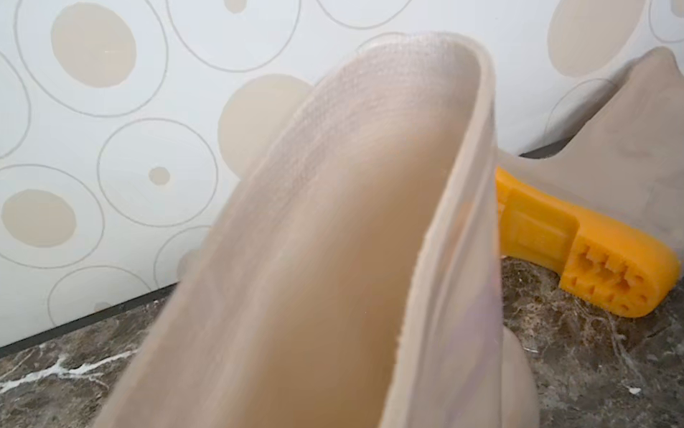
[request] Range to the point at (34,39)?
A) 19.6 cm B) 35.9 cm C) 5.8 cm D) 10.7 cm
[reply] B) 35.9 cm
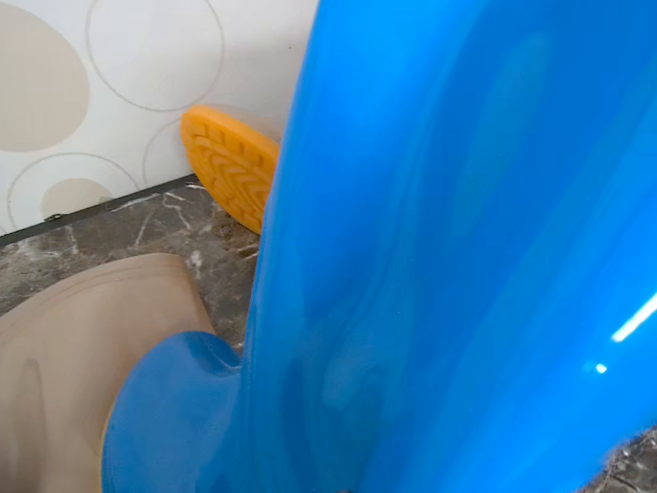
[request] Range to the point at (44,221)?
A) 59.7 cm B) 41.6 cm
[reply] B) 41.6 cm
